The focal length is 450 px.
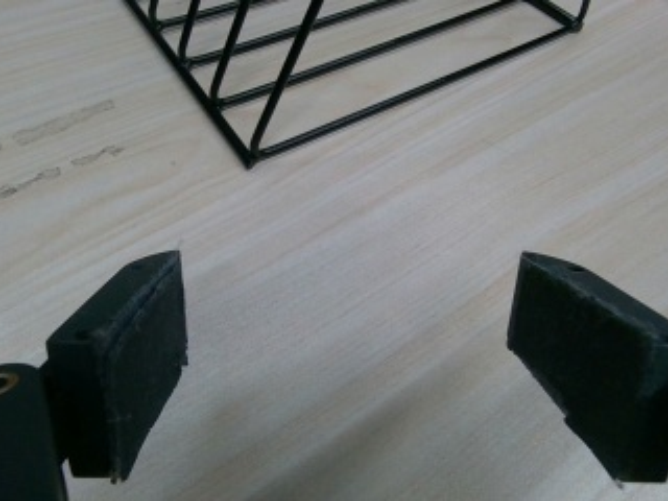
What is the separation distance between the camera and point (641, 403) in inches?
2.72

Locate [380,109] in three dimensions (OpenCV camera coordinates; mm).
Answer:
(19, -59, 192)

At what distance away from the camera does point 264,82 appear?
0.646 ft

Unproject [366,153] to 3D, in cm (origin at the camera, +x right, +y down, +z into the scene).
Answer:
(1.2, -3.8, 18.0)

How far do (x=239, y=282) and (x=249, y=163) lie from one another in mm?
49

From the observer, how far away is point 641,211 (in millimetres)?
177

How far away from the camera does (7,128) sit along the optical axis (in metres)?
0.168

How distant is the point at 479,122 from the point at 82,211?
0.160 m

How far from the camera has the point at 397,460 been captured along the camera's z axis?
12.2cm

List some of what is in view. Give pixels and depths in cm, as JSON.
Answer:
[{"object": "rack", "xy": [305, 72], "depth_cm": 20.0}]

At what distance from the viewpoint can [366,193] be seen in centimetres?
16.9

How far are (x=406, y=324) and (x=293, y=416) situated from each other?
0.146 ft

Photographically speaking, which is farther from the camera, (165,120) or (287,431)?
(165,120)

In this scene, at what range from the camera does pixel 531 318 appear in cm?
9.4

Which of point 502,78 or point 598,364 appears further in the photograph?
point 502,78

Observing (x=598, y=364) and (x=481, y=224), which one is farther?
(x=481, y=224)

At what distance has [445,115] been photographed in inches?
7.70

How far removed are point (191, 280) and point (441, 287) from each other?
82mm
